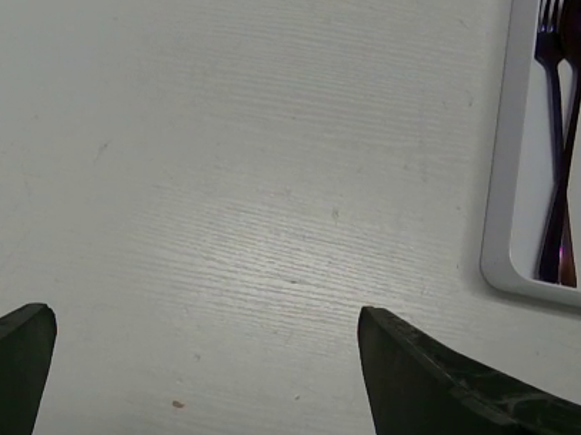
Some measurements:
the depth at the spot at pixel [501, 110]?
0.392 m.

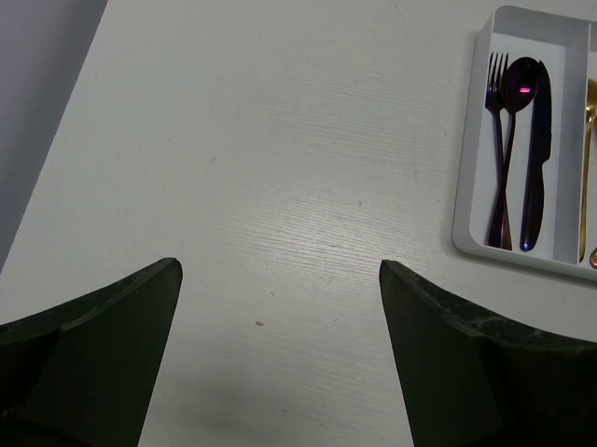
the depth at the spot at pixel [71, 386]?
0.079 m.

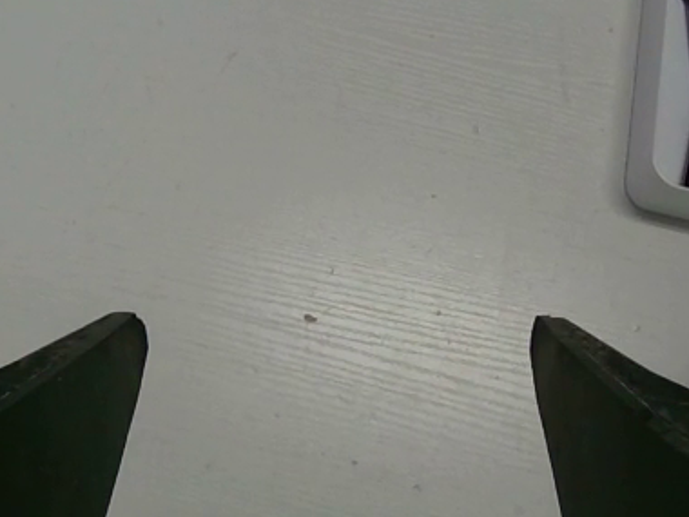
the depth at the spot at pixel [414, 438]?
0.376 m.

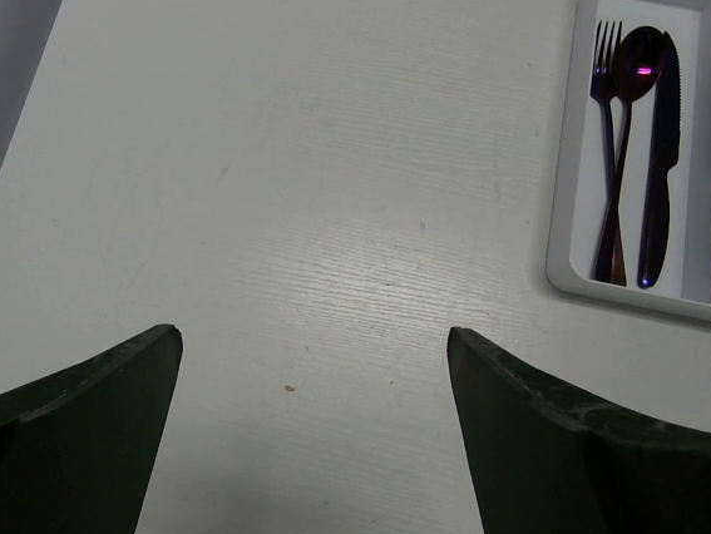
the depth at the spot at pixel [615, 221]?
0.377 m.

